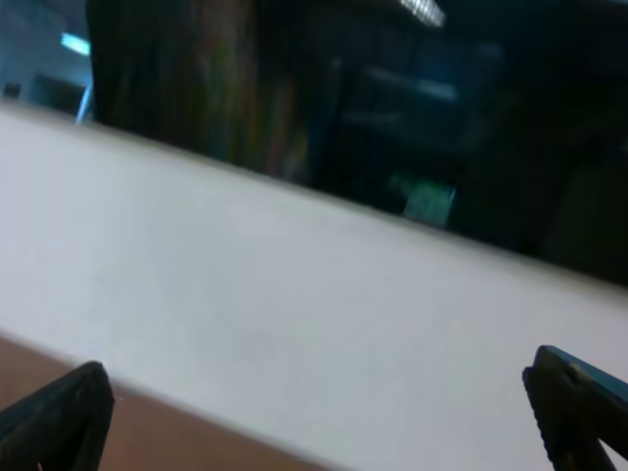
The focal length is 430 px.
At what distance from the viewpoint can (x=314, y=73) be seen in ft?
2.156

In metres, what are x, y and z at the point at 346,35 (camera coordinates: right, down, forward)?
(0.049, -0.307, 0.649)

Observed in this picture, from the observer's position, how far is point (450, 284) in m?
0.631

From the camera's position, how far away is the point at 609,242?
60.0 centimetres

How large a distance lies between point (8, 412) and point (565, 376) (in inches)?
4.01

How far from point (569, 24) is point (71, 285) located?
0.846 meters

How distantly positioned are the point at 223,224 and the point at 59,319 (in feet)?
1.026

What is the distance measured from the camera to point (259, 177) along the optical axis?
0.660 meters

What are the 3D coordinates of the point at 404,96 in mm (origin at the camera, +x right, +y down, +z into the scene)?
(136, -209, 637)

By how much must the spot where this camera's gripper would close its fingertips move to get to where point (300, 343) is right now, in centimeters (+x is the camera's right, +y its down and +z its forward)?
(-1.9, 12.8, 54.4)

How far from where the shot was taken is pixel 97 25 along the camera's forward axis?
2.319 feet

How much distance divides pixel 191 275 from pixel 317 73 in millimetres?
369

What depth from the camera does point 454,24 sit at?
2.041 ft

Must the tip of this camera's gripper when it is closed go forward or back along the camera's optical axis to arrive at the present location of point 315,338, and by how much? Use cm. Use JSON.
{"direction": "forward", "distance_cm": 54.3}

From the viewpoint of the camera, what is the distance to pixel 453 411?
62.2cm

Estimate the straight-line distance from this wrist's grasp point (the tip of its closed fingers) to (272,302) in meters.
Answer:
0.558

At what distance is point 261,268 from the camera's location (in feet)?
2.131

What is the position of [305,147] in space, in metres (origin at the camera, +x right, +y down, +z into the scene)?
(-0.013, -0.137, 0.658)

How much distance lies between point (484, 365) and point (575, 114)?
0.381 meters

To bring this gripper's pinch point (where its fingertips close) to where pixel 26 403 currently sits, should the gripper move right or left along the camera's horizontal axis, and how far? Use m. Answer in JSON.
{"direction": "left", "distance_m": 0.049}

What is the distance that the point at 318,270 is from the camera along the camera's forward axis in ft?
2.111

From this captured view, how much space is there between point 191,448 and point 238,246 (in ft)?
0.943
